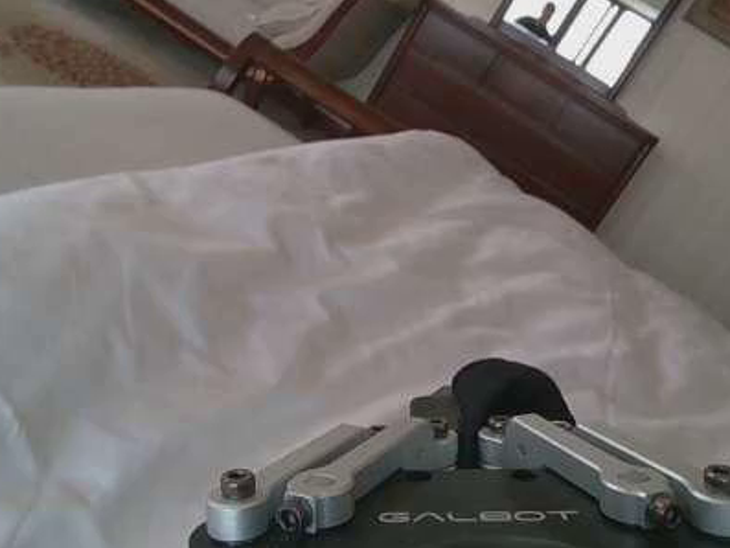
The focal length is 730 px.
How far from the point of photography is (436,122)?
3.048 m

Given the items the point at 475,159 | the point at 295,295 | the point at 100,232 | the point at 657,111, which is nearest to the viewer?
the point at 100,232

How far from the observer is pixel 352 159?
95.8 cm

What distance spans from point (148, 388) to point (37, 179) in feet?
2.000

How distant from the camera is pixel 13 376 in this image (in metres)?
0.341

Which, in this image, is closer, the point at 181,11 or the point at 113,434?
the point at 113,434

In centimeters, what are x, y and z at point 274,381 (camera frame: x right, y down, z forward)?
(-5.8, 6.9, 48.0)

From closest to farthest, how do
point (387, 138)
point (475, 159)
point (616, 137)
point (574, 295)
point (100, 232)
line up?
point (100, 232)
point (574, 295)
point (387, 138)
point (475, 159)
point (616, 137)

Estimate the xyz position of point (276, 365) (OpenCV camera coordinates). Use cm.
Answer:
(-5.8, 6.1, 49.6)

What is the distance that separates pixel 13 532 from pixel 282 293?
29.2 cm

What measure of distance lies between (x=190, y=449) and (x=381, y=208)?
0.536 metres

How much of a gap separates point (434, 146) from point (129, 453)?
1.096 meters

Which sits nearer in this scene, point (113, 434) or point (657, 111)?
point (113, 434)

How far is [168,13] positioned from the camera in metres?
3.000

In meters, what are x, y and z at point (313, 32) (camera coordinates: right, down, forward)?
(-0.203, -0.962, 2.862)

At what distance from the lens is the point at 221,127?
144.8cm

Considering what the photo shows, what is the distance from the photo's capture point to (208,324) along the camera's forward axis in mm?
478

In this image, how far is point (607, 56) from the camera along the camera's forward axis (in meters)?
3.180

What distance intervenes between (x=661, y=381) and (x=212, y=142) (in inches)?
34.53

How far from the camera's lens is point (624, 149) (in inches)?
112.43

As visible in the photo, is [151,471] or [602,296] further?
[602,296]

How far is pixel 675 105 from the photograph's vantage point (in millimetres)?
3166

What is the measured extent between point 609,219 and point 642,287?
82.02 inches
